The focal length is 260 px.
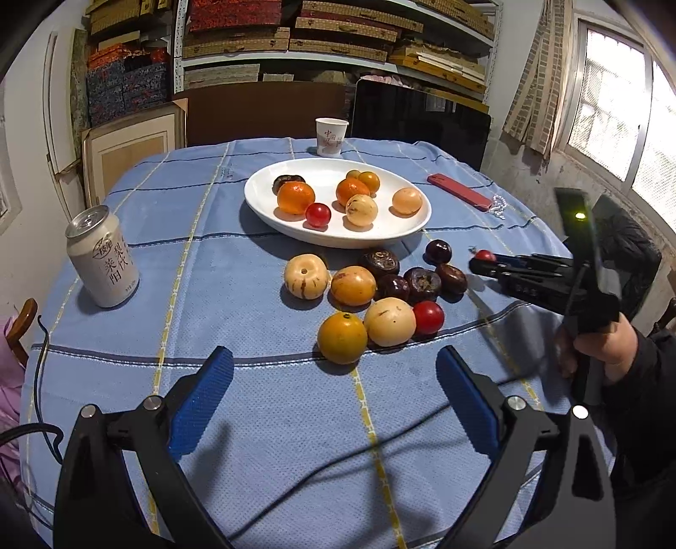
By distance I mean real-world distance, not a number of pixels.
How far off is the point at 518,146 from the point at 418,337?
1.787m

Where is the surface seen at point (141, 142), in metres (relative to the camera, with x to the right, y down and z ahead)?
(-0.954, -0.676, 0.891)

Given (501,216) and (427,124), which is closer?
(501,216)

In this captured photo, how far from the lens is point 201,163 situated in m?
0.469

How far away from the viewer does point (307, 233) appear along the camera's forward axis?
25.2 centimetres

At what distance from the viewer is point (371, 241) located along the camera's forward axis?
261 mm

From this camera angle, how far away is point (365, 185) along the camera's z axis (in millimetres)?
343

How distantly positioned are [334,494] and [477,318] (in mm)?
218

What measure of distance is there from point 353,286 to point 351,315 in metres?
0.043

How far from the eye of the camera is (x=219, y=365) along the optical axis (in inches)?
3.80

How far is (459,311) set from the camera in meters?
0.251

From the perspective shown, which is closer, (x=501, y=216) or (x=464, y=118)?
(x=501, y=216)

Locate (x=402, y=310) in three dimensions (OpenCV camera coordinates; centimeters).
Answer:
(5.5, 2.5, 20.3)

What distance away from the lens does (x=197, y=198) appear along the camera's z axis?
1.163ft

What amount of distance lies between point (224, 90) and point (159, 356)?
132.0 centimetres

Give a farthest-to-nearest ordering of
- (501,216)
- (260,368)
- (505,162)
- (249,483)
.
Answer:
(505,162), (501,216), (260,368), (249,483)

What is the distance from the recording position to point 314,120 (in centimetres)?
118.5

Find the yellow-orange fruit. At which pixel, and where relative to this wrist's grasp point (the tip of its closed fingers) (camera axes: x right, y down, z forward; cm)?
(342,338), offset (0.6, 0.7, 4.8)
